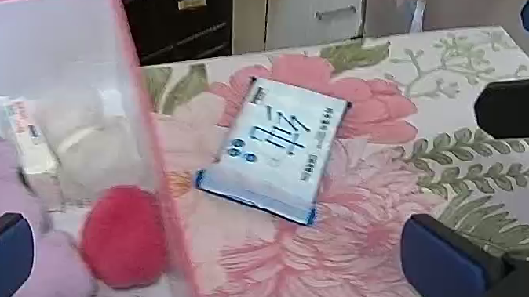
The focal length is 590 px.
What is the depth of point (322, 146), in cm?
41.5
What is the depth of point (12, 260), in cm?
13.0
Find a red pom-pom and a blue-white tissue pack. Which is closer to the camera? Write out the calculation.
Red pom-pom: at (124, 237), depth ≈ 31.3 cm
Blue-white tissue pack: at (271, 149), depth ≈ 41.0 cm
Depths: 31.3 < 41.0
Answer: red pom-pom
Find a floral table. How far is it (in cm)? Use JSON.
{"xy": [362, 266], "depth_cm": 35.7}
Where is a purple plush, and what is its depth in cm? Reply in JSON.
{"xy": [16, 196], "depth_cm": 33.7}
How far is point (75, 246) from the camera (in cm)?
33.0
